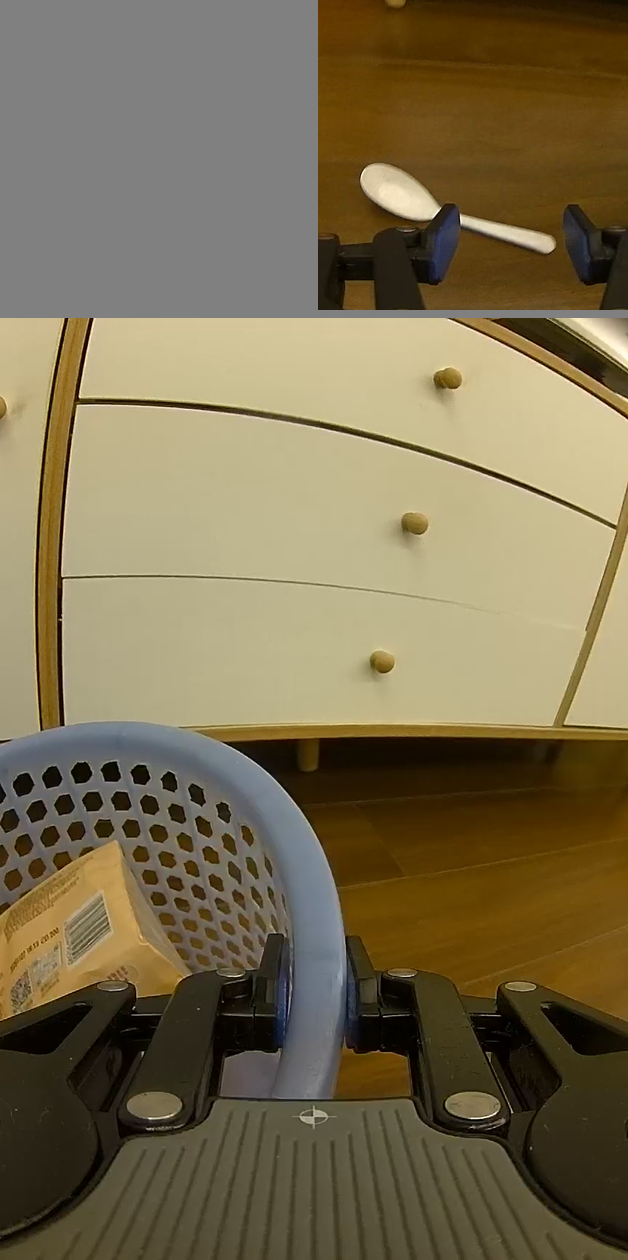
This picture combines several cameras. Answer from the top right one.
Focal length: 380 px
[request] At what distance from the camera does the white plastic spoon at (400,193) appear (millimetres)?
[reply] 279mm
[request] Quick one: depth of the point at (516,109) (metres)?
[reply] 0.383m
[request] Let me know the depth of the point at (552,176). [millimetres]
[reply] 331mm
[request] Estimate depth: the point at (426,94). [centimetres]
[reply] 38.4cm
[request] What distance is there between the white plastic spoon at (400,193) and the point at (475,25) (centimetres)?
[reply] 28.9cm
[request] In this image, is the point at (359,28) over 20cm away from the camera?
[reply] Yes
